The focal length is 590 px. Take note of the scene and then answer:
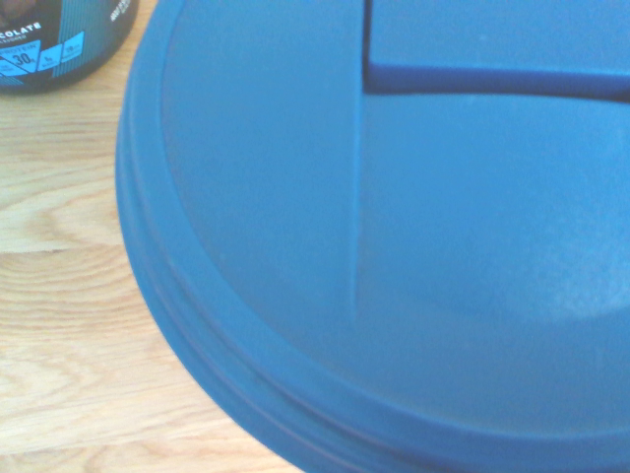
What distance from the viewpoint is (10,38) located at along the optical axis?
325 millimetres

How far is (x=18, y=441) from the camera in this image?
29.1cm

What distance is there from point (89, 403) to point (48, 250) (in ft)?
0.29

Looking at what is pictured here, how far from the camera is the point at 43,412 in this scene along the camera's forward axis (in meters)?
0.30

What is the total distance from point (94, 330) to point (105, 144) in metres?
0.11

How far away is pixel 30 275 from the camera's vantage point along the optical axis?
32.4cm

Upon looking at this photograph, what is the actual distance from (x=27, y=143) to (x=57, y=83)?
42 millimetres

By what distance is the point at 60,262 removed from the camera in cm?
32.7

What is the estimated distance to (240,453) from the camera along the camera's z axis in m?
0.29

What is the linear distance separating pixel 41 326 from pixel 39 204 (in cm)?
7.2

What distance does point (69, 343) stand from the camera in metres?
0.31

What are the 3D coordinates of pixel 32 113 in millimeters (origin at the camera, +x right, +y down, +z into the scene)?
(-171, -75, 365)

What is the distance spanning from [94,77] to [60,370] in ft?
0.60

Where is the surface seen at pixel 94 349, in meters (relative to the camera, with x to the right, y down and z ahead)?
(-0.113, 0.057, 0.309)

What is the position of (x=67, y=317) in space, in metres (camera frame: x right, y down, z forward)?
(-0.130, 0.042, 0.315)

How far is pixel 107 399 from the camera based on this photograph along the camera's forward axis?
299 millimetres

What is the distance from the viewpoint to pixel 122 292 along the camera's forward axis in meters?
0.32

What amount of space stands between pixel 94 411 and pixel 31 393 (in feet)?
0.11
